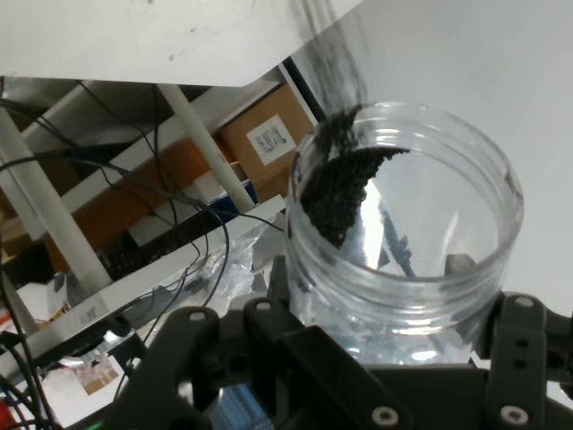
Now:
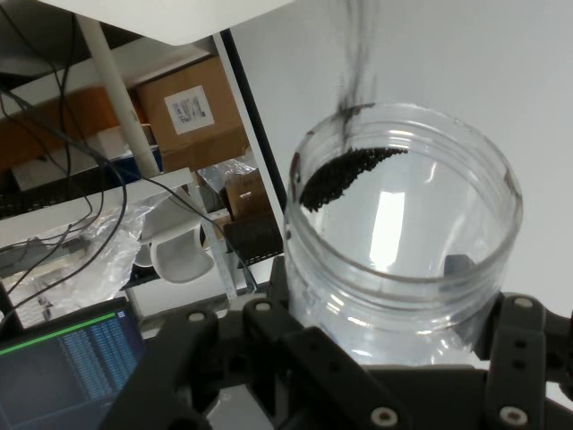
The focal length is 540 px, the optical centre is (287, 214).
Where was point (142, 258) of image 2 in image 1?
[257, 287]
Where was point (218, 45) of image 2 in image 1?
[284, 73]
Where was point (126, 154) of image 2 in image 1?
[222, 194]
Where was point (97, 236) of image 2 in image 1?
[213, 275]
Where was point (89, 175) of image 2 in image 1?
[192, 221]
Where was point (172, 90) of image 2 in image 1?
[252, 125]
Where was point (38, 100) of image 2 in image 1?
[136, 164]
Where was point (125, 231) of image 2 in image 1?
[237, 265]
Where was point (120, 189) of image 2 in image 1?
[221, 229]
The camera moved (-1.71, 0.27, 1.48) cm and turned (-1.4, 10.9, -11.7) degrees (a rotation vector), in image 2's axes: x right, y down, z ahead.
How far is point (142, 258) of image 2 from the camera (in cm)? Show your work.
Match in image 1: (257, 287)
Lens distortion: small
Corrected for the turn = (257, 287) rotated by (1.4, -10.9, 11.7) degrees = (139, 257)
Parallax in x = 139 - 142 = -3 px, too small to triangulate
Estimated depth ≈ 236.6 cm
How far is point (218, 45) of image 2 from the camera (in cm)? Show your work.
Match in image 1: (284, 73)
Lens distortion: small
Corrected for the turn = (284, 73) rotated by (1.4, -10.9, 11.7) degrees = (211, 49)
Parallax in x = 211 - 218 = -7 px, too small to triangulate
Estimated depth ≈ 104.6 cm
